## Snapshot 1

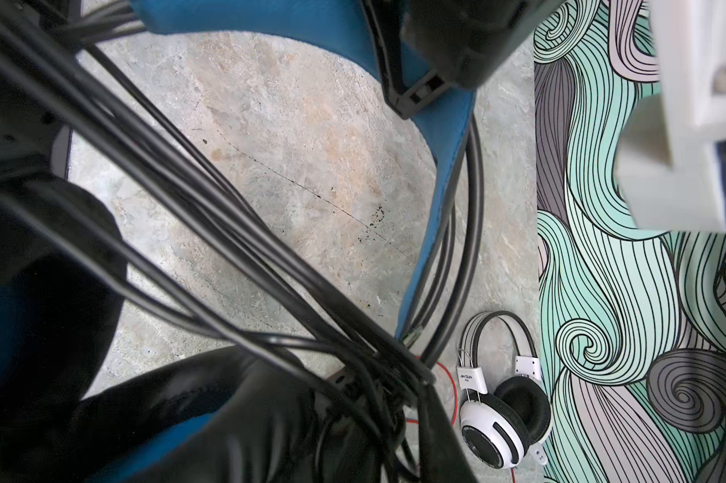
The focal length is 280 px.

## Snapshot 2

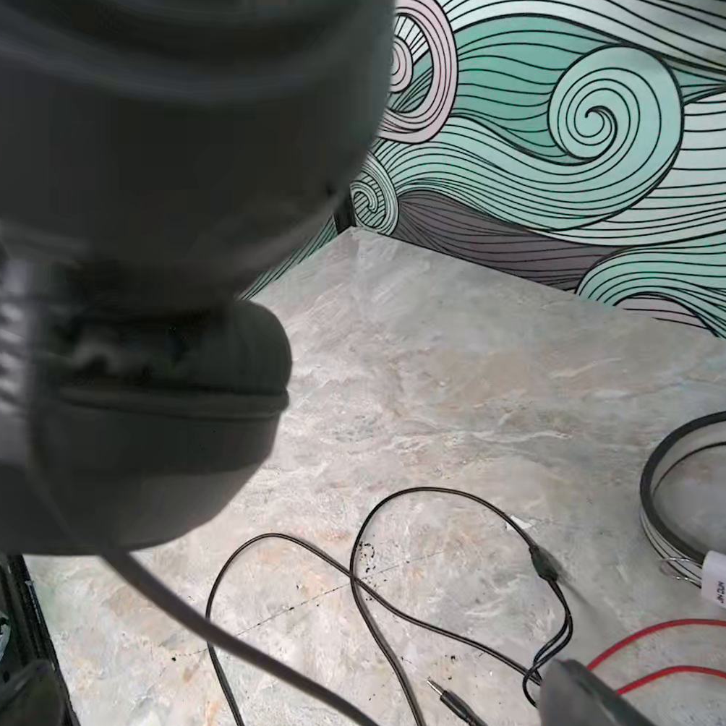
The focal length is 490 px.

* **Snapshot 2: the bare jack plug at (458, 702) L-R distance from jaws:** 12 cm to the right.
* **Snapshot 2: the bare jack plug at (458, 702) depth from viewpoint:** 37 cm.
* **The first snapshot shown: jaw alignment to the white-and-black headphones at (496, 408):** 14 cm to the right, then 30 cm down.
